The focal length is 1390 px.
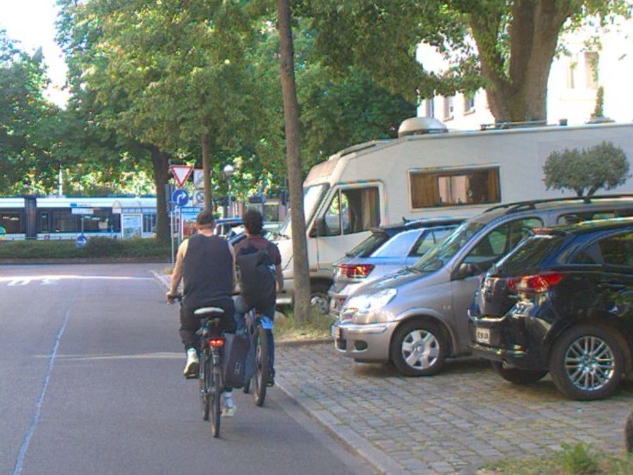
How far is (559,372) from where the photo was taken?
12274 millimetres

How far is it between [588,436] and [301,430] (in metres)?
2.37

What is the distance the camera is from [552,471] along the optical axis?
8.63 m

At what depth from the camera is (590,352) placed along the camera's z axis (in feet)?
40.2

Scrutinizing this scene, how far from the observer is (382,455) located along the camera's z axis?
33.1 feet

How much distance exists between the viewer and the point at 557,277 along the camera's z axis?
1237 cm

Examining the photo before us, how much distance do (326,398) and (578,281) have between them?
2670 mm

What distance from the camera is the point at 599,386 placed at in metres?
12.4

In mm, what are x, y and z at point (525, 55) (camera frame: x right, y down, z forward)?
(4516, -3803, 31091)

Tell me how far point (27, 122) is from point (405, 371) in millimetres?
51665

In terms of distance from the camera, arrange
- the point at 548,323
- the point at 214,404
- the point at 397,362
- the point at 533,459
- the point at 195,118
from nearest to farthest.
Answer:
the point at 533,459
the point at 214,404
the point at 548,323
the point at 397,362
the point at 195,118

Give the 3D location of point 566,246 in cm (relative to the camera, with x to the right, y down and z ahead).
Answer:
(218, 7, 1258)

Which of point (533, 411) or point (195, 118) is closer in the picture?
point (533, 411)

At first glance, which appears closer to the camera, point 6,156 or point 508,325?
point 508,325

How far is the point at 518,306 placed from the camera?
40.7 ft

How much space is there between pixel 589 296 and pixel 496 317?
0.92m

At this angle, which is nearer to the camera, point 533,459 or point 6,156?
point 533,459

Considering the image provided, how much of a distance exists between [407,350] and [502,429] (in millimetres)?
3730

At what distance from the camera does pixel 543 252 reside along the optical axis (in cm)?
1311

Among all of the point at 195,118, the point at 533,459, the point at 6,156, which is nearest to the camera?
the point at 533,459

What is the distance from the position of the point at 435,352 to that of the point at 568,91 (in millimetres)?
29376

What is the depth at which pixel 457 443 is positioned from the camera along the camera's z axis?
34.4 ft

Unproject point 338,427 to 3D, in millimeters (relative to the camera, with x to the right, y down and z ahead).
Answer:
(177, 1484, 11535)
